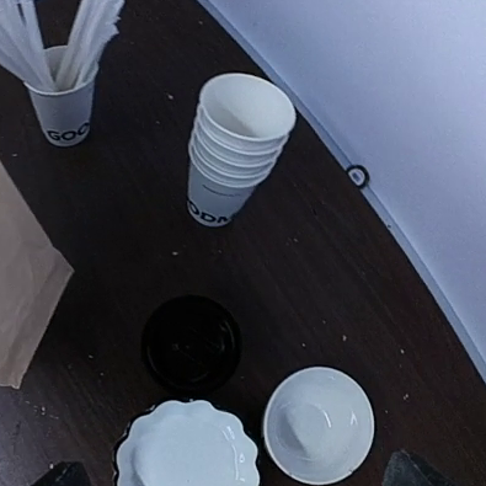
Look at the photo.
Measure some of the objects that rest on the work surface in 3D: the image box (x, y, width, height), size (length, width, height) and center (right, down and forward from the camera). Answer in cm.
1. white bowl: [263, 367, 111, 118]; [11.5, 11.0, 5.9]; [7.1, 18.9, 39.8] cm

